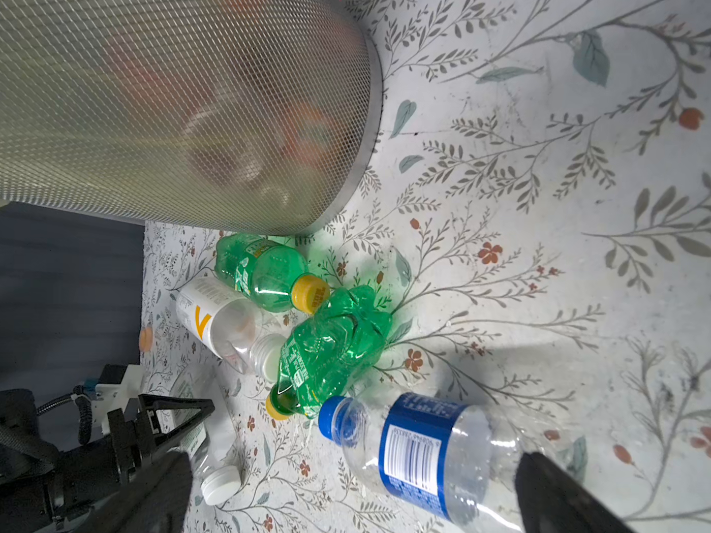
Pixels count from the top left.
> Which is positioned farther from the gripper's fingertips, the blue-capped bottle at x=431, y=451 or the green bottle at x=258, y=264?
green bottle
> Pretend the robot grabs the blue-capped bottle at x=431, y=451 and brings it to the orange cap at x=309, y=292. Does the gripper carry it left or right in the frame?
left
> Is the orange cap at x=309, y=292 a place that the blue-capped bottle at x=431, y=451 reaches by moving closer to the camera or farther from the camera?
farther
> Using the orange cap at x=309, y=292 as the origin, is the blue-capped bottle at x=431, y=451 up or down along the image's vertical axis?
down
